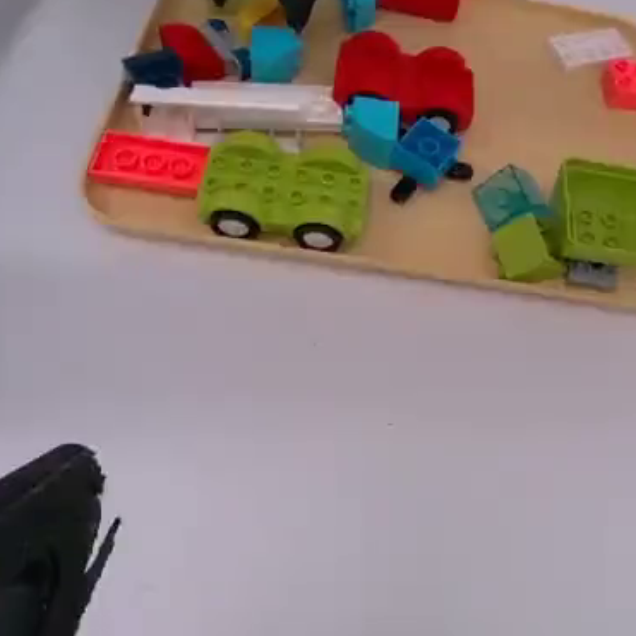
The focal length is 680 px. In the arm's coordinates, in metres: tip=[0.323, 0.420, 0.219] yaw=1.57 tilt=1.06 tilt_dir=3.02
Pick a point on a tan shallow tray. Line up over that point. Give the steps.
Tan shallow tray: pixel (503, 105)
Spot straight below the gripper: (315, 621)
Offset right in the picture ≈ 0.110 m
Offset up in the picture ≈ 0.326 m
Picture right, in the arm's axes = (cos(yaw), sin(yaw)) = (cos(1.57), sin(1.57)) = (0.001, 1.000)
Picture up, in the arm's axes = (-sin(yaw), cos(yaw)) = (-1.000, 0.001)
Move = offset right · picture right + offset up · picture up = 0.110 · (0.001, 1.000) + 0.326 · (-1.000, 0.001) = (-0.326, 0.110) m
Target = tip + move = (0.323, 0.420) + (-0.326, 0.110) = (-0.003, 0.530) m
Distance to move = √((-0.326)² + 0.110²) = 0.344 m
Lined up before the move (within 0.02 m)? 0.344 ≥ 0.02, so no
